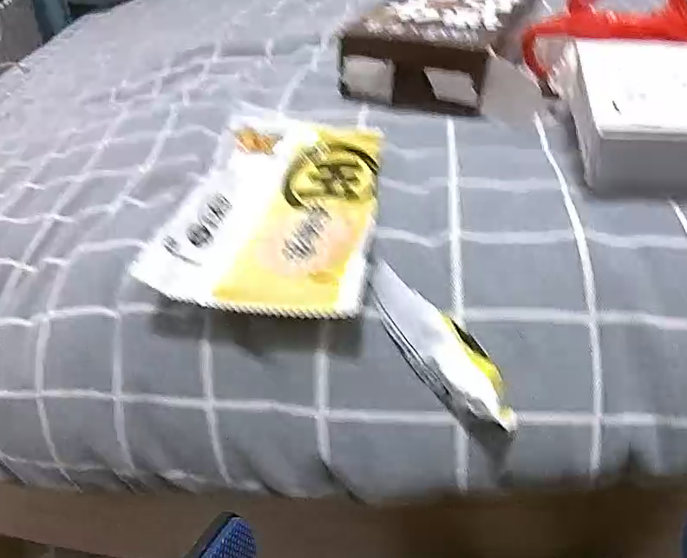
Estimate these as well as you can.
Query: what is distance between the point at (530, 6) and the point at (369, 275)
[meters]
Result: 0.251 m
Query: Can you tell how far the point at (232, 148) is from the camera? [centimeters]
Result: 24.1 cm
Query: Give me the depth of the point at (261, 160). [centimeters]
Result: 24.2 cm
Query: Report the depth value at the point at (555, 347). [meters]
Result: 0.175 m
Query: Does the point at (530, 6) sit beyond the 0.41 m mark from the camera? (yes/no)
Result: no
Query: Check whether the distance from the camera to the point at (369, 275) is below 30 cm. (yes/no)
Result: yes
